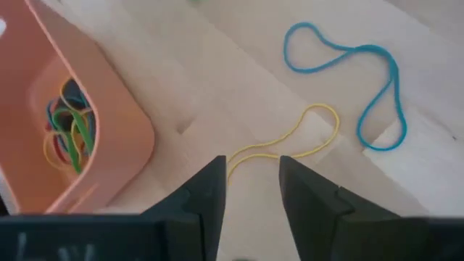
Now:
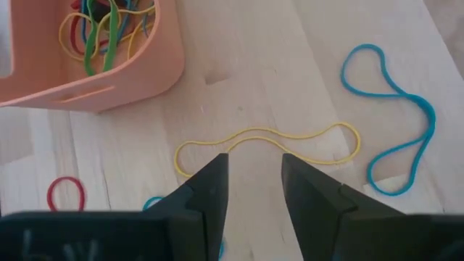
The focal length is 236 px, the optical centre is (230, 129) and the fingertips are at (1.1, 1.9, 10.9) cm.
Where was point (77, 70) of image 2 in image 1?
[73, 178]
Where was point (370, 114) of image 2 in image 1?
[332, 83]
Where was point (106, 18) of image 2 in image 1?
[74, 125]
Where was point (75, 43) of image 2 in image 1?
[62, 156]
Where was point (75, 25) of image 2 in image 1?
[55, 143]
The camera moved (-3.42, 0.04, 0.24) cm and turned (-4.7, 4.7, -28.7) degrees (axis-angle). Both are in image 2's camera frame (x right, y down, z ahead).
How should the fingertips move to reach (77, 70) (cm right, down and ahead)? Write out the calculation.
In image 1: (73, 178)
Lens distortion: small
Corrected for the turn = (73, 178) rotated by (4.7, -4.7, 28.7) degrees = (44, 70)
Shift in x = 44 - 77 = -33 px
Pixels from centre = 44 - 230 = -186 px
Depth = (focal length * move right - pixels from centre * move ahead) / shift = (236 * (-3.42) - (-186) * 0.24) / (-33) = (-807.12 - (-44.64)) / (-33) = -762.48 / (-33) = 23.1 cm
Right of the camera = (x - centre x) * depth / focal length = (77 - 230) * 23.1 / 236 = -15.0 cm
Down from the camera = (y - centre y) * depth / focal length = (70 - 129) * 23.1 / 236 = -5.8 cm
Offset = (right, down, depth) - fingertips = (-15.0, -5.8, 23.1) - (1.1, 1.9, 10.9) = (-16.1, -7.7, 12.2) cm
Would the fingertips close on that exact spot? no
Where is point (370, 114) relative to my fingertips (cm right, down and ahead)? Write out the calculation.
In image 1: (332, 83)
Lens distortion: small
Corrected for the turn = (332, 83) rotated by (4.7, -4.7, 28.7) degrees = (325, 114)
Shift in x = 325 - 370 = -45 px
Pixels from centre = 325 - 230 = 95 px
Depth = (focal length * move right - pixels from centre * move ahead) / shift = (236 * (-3.42) - 95 * 0.24) / (-45) = (-807.12 - 22.8) / (-45) = -829.92 / (-45) = 18.4 cm
Right of the camera = (x - centre x) * depth / focal length = (370 - 230) * 18.4 / 236 = 10.9 cm
Down from the camera = (y - centre y) * depth / focal length = (114 - 129) * 18.4 / 236 = -1.2 cm
Offset = (right, down, depth) - fingertips = (10.9, -1.2, 18.4) - (1.1, 1.9, 10.9) = (9.8, -3.1, 7.5) cm
Would the fingertips close on that exact spot? no
